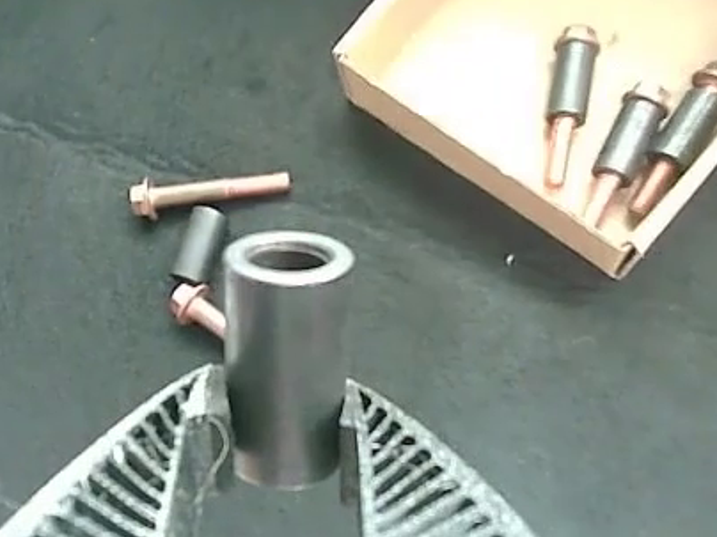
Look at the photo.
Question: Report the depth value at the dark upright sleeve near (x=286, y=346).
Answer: 12 cm from the camera.

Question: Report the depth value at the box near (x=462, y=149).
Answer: 35 cm from the camera.

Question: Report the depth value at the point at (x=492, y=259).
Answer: 36 cm from the camera.

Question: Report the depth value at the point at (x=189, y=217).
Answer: 39 cm from the camera.

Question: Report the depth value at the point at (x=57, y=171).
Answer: 40 cm from the camera.

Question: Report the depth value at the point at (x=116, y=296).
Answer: 38 cm from the camera.

